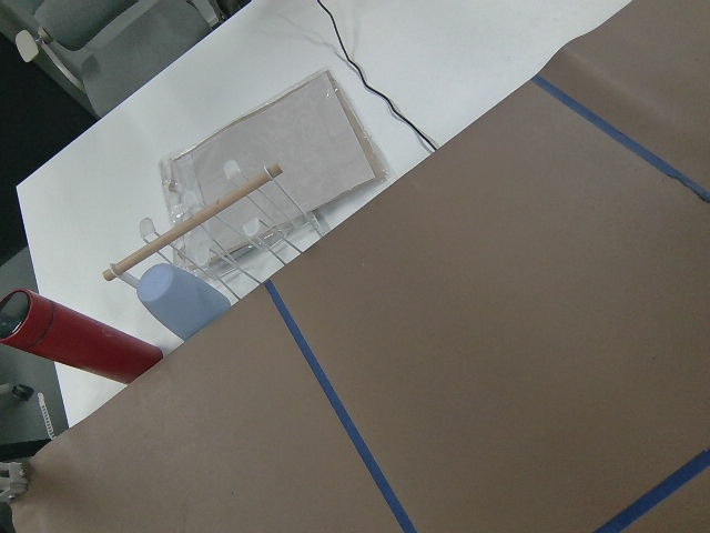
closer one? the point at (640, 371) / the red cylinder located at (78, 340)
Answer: point at (640, 371)
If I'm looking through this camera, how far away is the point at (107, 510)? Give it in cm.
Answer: 56.5
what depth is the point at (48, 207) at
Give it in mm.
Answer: 1002
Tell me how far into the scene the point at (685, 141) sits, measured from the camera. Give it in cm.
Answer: 51.5
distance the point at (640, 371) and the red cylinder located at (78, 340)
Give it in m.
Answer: 0.590
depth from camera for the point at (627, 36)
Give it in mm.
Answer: 592
